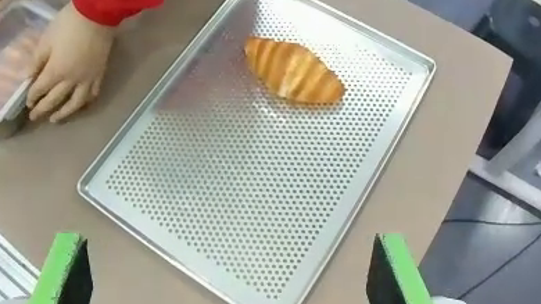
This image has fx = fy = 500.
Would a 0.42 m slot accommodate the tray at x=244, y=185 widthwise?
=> Yes.
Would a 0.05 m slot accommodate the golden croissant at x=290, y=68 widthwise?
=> No.
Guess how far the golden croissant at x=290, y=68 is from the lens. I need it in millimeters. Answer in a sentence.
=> From where the picture was taken, the golden croissant at x=290, y=68 is about 621 mm away.
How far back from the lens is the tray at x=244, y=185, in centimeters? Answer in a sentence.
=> Relative to the camera, the tray at x=244, y=185 sits at a depth of 60.5 cm.
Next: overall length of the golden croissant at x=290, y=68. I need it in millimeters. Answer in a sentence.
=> The physical length of the golden croissant at x=290, y=68 comes to roughly 131 mm.
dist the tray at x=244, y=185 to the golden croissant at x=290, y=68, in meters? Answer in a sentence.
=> The vector from the tray at x=244, y=185 to the golden croissant at x=290, y=68 has a length of 0.154 m.
